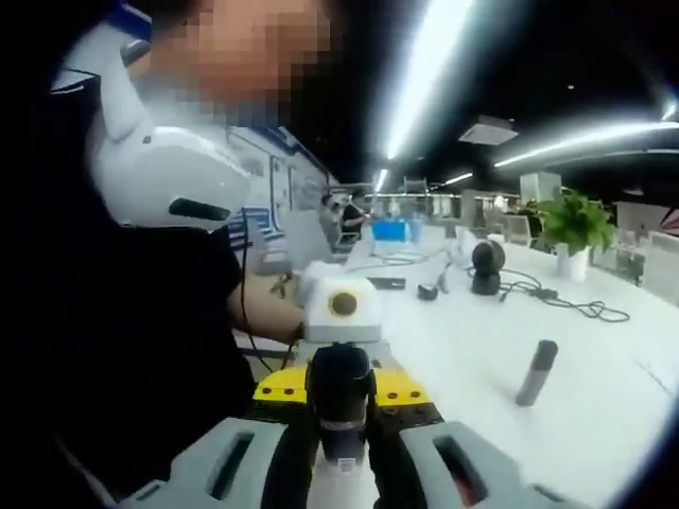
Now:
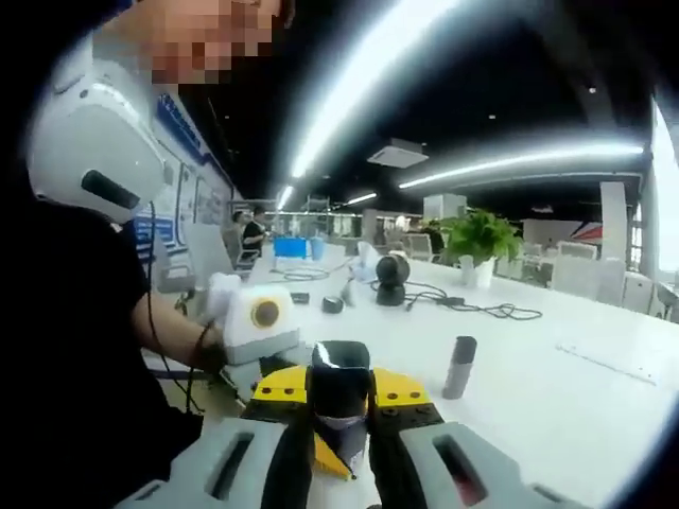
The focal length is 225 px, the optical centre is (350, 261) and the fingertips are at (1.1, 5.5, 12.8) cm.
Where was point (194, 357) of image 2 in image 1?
[291, 337]
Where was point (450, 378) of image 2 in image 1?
[526, 383]
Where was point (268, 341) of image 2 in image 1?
[345, 330]
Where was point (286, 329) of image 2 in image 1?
[364, 319]
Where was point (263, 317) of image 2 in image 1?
[340, 307]
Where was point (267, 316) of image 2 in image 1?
[344, 306]
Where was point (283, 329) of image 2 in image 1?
[361, 319]
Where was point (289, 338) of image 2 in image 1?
[365, 328]
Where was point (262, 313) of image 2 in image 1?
[339, 303]
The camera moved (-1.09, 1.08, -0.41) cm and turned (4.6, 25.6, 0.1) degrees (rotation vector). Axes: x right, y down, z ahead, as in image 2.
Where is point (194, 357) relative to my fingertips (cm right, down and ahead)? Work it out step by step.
Same point in image 1: (291, 337)
Lens distortion: too large to triangulate
Depth by eye ≈ 22.5 cm
Right of the camera ≈ -20.6 cm
Down from the camera ≈ 12.9 cm
Offset = (right, down, depth) − fingertips = (-20.6, 12.9, 22.5) − (1.1, 5.5, 12.8) = (-21.7, 7.4, 9.7) cm
Between the fingers? no
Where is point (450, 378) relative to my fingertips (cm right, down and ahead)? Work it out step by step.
Same point in image 1: (526, 383)
Lens distortion: too large to triangulate
Depth by eye ≈ 22.0 cm
Right of the camera ≈ 11.8 cm
Down from the camera ≈ 13.8 cm
Offset = (right, down, depth) − fingertips = (11.8, 13.8, 22.0) − (1.1, 5.5, 12.8) = (10.7, 8.3, 9.2) cm
Between the fingers? no
